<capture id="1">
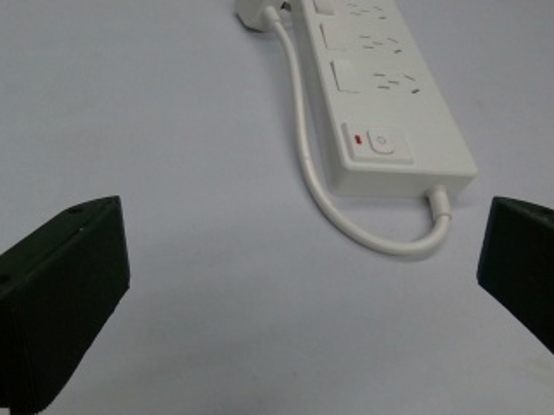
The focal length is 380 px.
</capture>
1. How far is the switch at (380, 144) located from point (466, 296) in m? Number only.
0.095
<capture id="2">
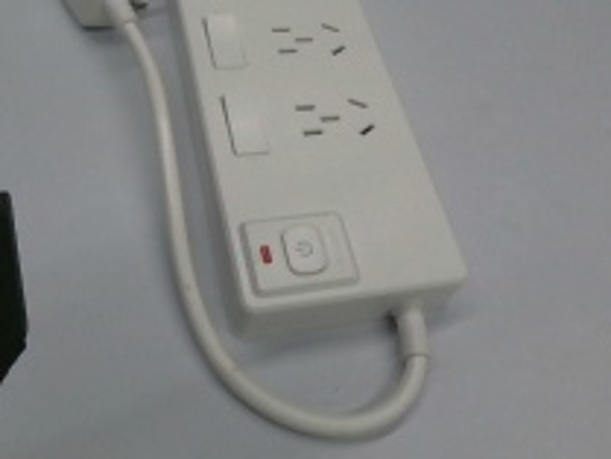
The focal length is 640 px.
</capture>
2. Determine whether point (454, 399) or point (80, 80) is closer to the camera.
point (454, 399)
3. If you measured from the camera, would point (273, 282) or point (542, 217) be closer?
point (273, 282)
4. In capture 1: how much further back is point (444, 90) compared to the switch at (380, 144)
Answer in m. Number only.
0.086
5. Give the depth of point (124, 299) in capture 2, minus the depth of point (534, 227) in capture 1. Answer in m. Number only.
0.146
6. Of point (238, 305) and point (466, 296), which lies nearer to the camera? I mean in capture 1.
point (238, 305)
